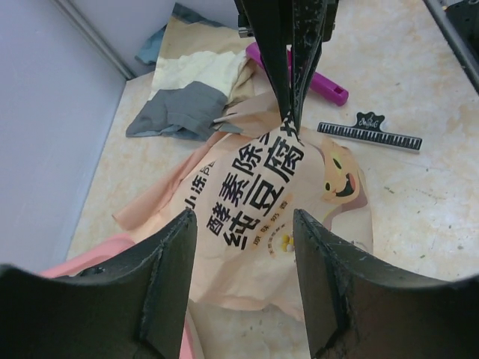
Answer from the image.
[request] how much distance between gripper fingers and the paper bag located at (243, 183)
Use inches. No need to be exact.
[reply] 3 inches
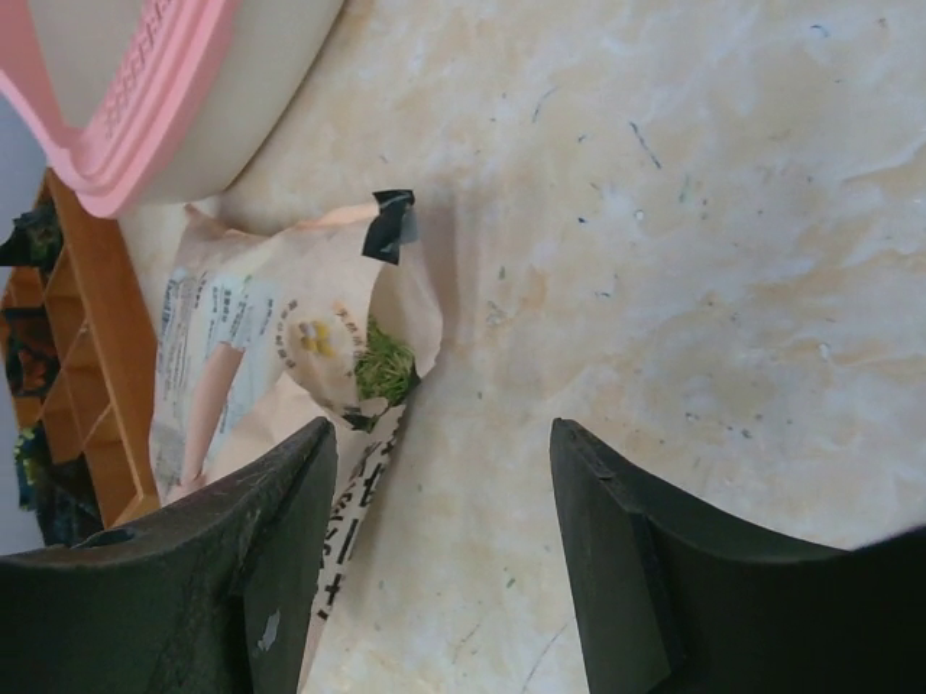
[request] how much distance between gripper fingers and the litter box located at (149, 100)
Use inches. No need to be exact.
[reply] 11 inches
